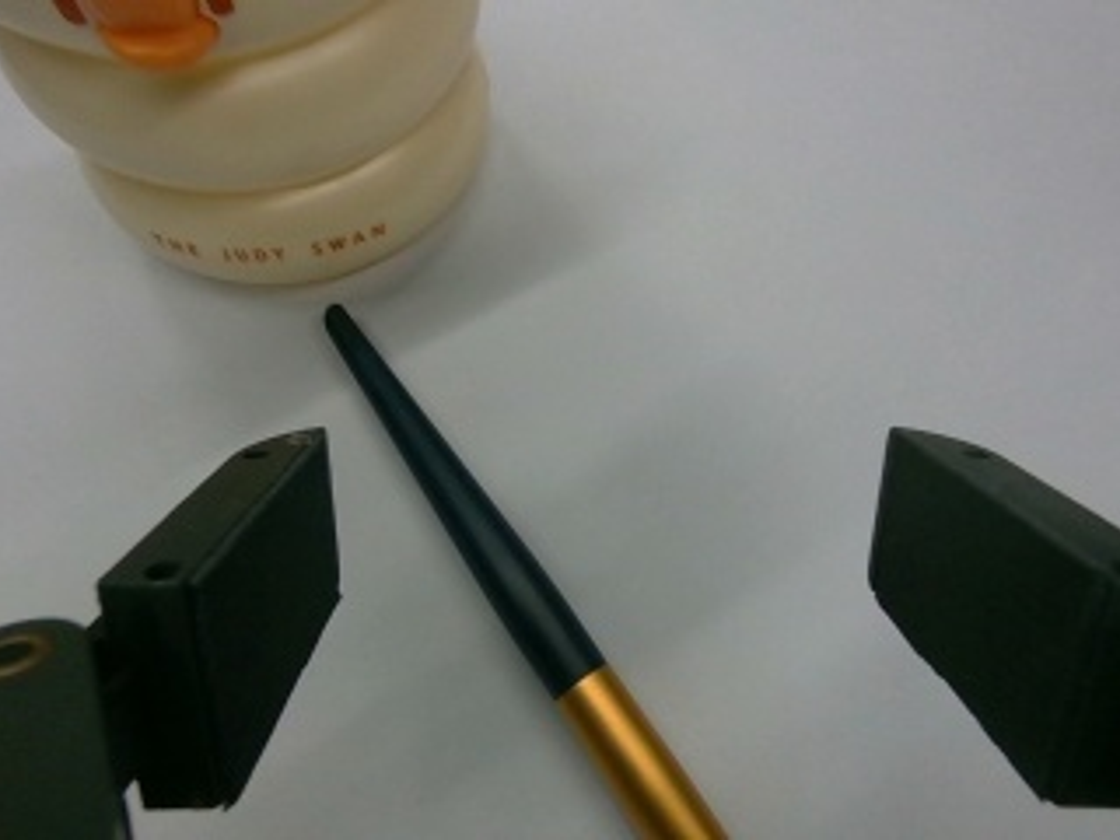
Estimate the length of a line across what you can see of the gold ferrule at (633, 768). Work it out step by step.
Real size ≈ 1.3 cm
Opposite edges: (609, 784), (668, 747)
Apparent size = √((668 - 609)² + (784 - 747)²) = 70 px
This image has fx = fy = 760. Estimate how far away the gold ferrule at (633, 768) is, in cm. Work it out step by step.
Distance from the camera = focal length · real size / apparent size = 760 · 1.3 / 70 = 14.1 cm
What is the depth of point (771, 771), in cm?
14.4
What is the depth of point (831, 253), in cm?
19.5
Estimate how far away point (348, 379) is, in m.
0.18
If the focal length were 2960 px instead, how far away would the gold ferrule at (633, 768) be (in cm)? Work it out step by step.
Distance from the camera = focal length · real size / apparent size = 2960 · 1.3 / 70 = 55.0 cm
